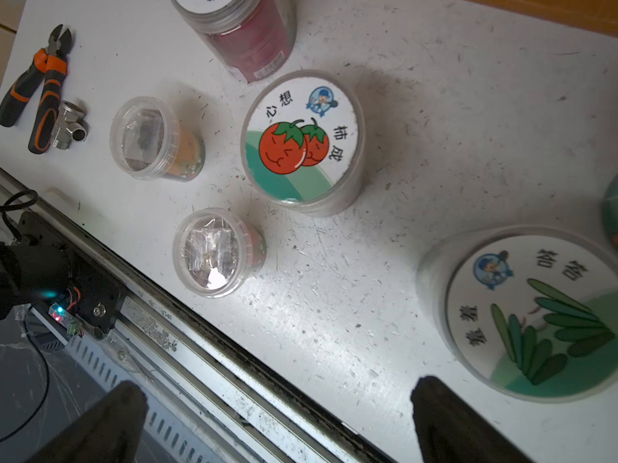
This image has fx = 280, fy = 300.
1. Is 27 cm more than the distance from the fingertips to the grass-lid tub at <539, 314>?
yes
